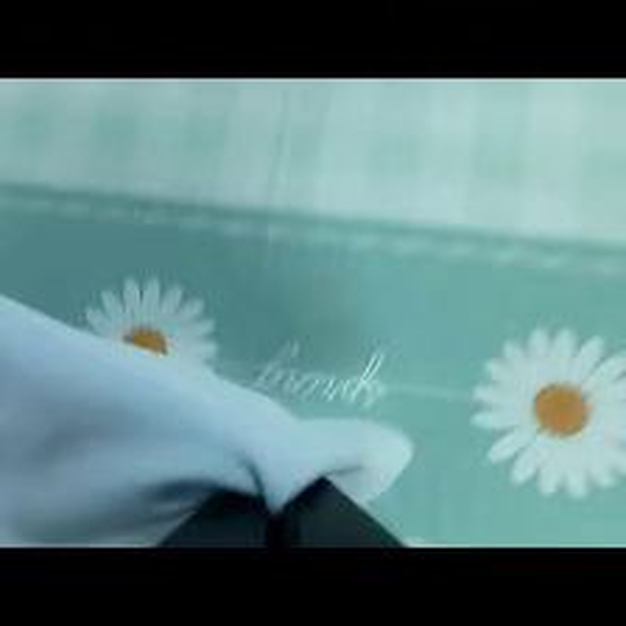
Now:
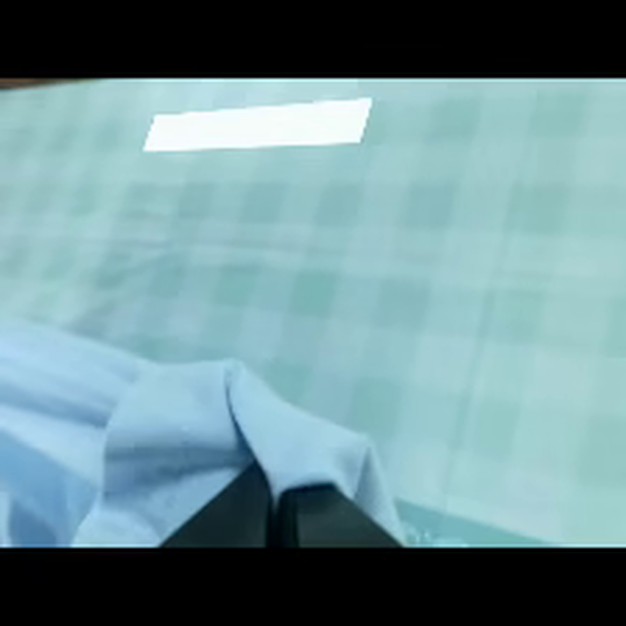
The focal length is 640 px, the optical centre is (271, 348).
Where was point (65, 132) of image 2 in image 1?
out of view
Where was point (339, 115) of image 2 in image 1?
out of view
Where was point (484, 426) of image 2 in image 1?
[307, 142]
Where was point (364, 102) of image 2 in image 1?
out of view
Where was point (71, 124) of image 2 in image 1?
out of view
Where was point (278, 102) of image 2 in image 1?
out of view
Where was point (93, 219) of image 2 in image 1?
out of view
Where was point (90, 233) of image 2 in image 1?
out of view
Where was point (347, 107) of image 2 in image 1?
out of view
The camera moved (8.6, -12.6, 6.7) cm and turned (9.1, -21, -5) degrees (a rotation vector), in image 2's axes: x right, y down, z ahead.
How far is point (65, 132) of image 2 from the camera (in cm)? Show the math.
In image 1: out of view, so can't triangulate
Estimated depth ≈ 75.4 cm
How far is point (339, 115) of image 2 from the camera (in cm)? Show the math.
In image 1: out of view, so can't triangulate
Estimated depth ≈ 57.4 cm
